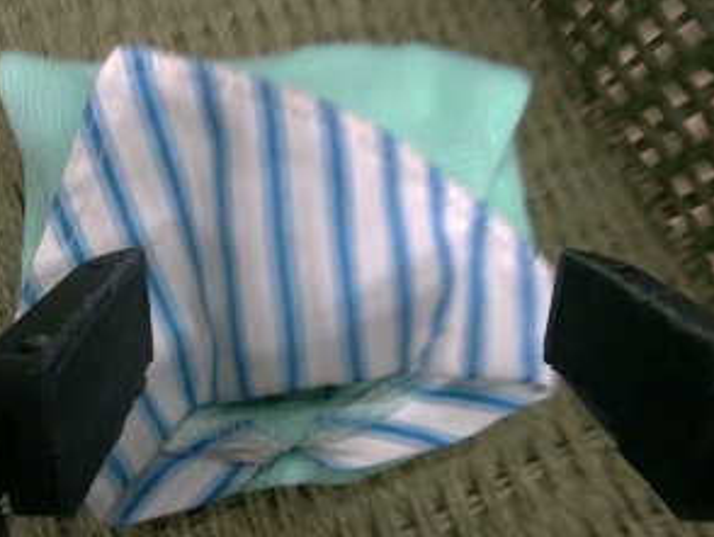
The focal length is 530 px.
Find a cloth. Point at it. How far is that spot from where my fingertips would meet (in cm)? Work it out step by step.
Where the fingertips would meet: at (348, 280), depth ≈ 11.4 cm
Cloth: at (312, 273), depth ≈ 13.0 cm
Forward = object depth - fingertip depth = 13.0 - 11.4 = 1.6 cm
Right of the fingertips ≈ -0.8 cm
Down from the fingertips ≈ -0.1 cm
Distance = sqrt(forward^2 + right^2 + down^2) = sqrt(1.6^2 + (-0.8)^2 + (-0.1)^2) = 1.8 cm
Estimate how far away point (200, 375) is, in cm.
13.7
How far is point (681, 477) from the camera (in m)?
0.066
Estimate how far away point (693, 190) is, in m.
0.166
